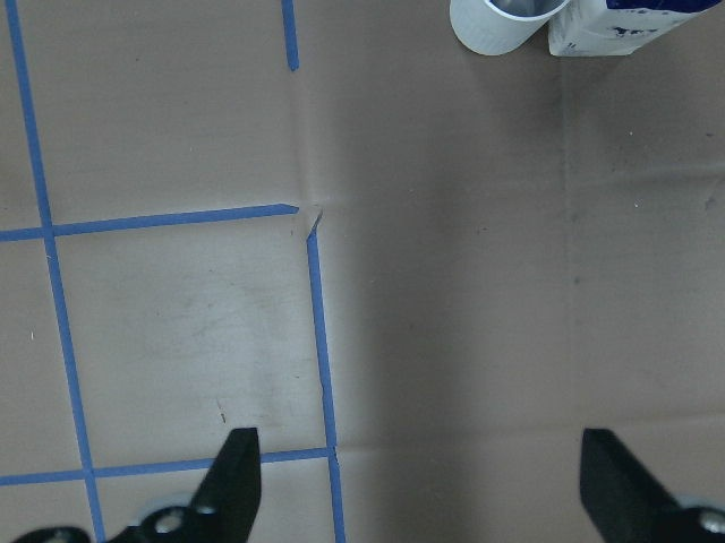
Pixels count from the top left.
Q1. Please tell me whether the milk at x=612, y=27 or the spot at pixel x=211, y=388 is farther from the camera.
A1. spot at pixel x=211, y=388

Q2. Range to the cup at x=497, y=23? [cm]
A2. 39.3

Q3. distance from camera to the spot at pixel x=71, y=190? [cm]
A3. 47.2

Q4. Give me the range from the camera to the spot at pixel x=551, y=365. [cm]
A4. 50.4

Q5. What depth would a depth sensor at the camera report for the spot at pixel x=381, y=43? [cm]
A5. 46.0

